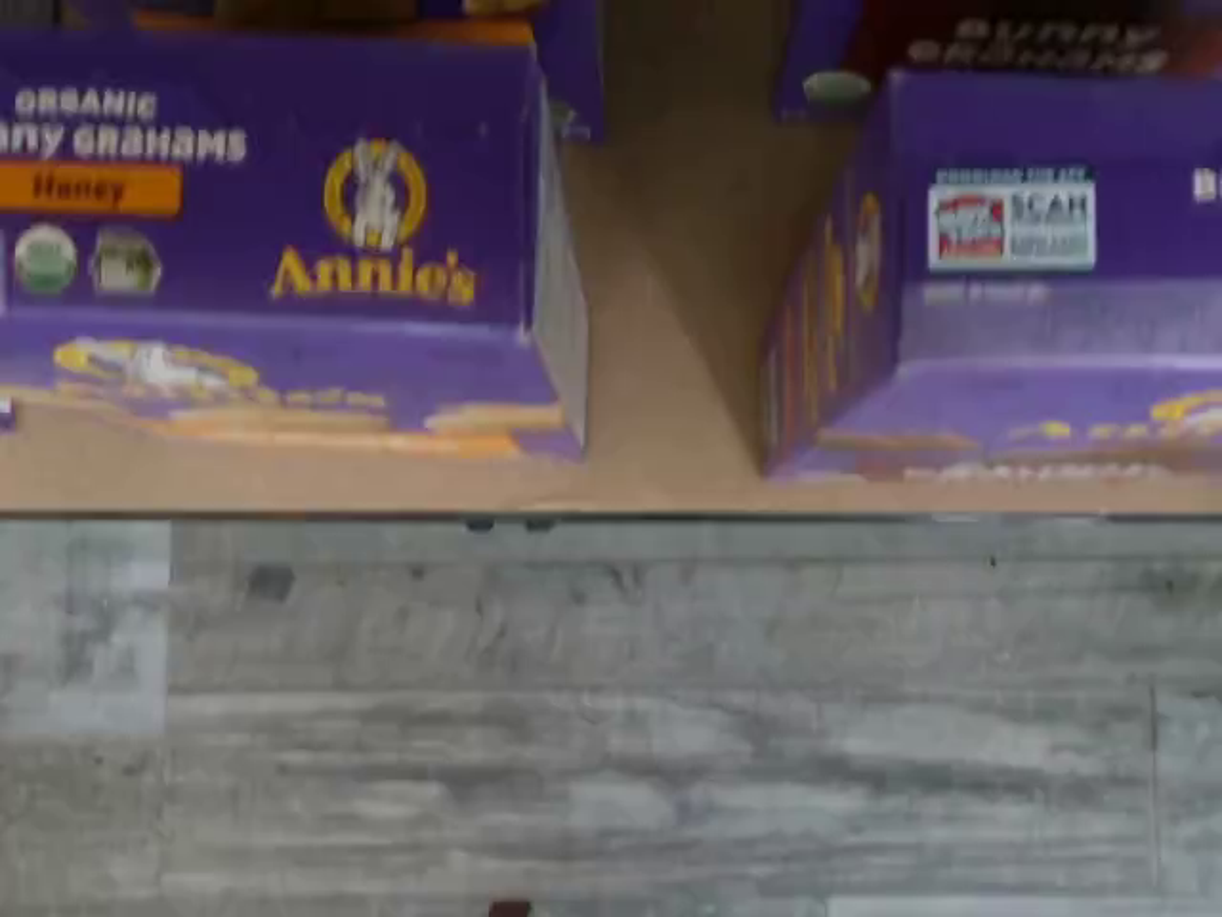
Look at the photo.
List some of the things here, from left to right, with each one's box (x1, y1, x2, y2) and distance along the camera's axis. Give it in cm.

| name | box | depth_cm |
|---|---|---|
| purple cracker box | [0, 31, 588, 457] | 17.7 |
| purple cracker box | [69, 0, 605, 141] | 30.9 |
| purple cracker box | [762, 73, 1222, 478] | 17.5 |

